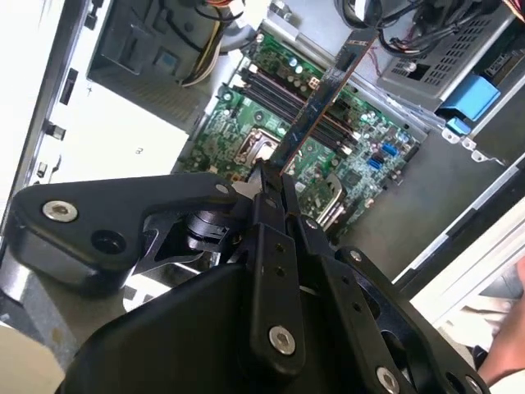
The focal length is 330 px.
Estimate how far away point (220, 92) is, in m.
0.38
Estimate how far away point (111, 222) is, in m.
0.07
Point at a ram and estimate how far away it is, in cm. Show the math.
Pixel: (325, 94)
Edge pixels: (277, 165), (368, 28)
Apparent size = sqrt((368 - 277)^2 + (165 - 28)^2) = 164 px
Physical size: about 7.9 cm
Distance = focal length * physical size / apparent size = 330 * 7.9 / 164 = 15.9 cm
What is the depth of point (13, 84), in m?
0.22
